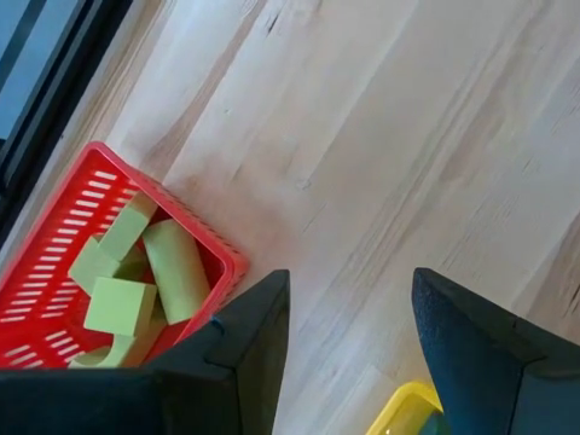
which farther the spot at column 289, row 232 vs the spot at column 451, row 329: The spot at column 289, row 232.
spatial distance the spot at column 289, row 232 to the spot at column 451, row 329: 16.7 cm.
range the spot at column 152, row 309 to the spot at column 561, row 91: 26.3 cm.
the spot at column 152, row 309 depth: 24.5 cm.
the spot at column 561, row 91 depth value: 19.5 cm.
